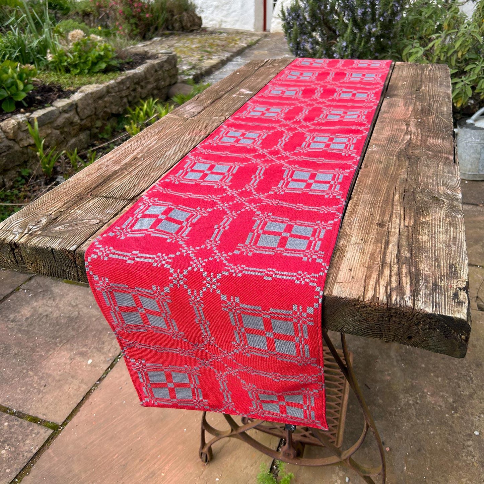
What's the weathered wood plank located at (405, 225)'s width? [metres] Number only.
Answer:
0.21
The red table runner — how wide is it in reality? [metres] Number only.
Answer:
0.37
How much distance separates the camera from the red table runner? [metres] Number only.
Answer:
1.14
